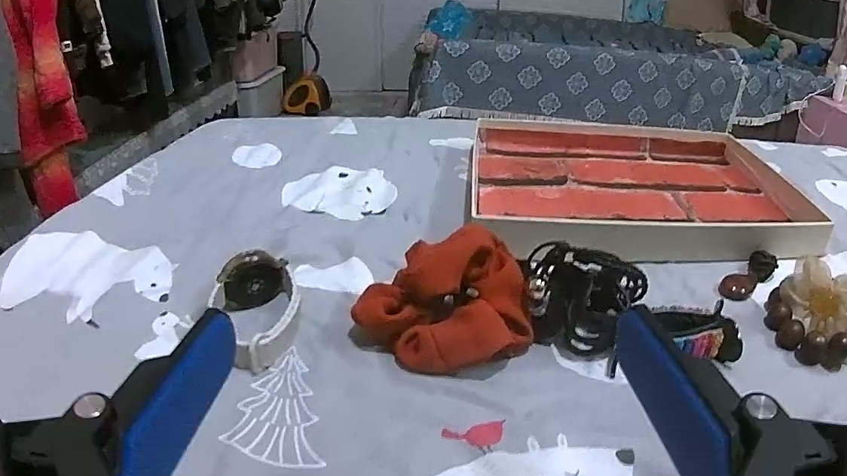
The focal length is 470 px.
[request] Set the gripper width for the orange scrunchie: how wide is it?
A) 40.7 cm B) 86.1 cm C) 9.1 cm D) 19.2 cm
[reply] C
[request] Report the depth value at the orange scrunchie.
A) 11.0 cm B) 23.4 cm
[reply] B
[request] Depth to the cream flower @ 813,291, please.
A) 21.1 cm B) 35.2 cm
[reply] A
